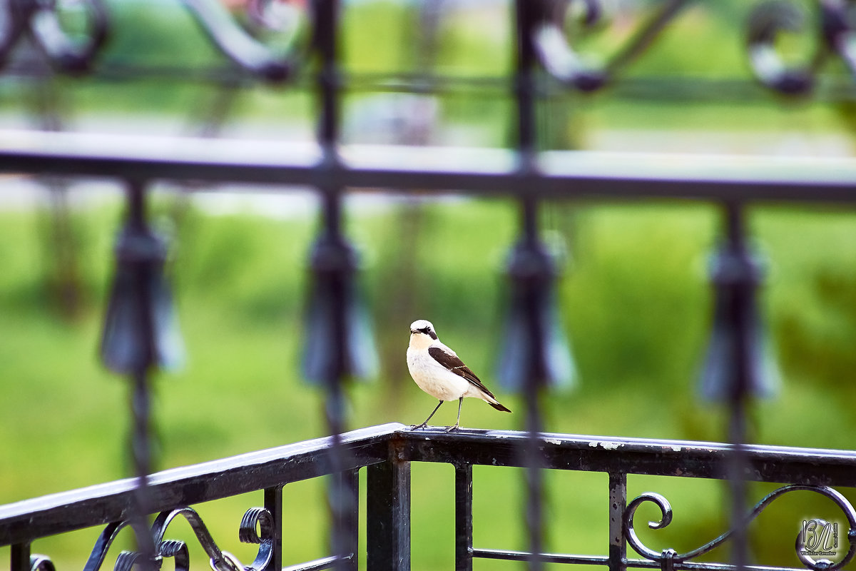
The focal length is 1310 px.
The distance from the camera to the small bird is 4.7 feet.
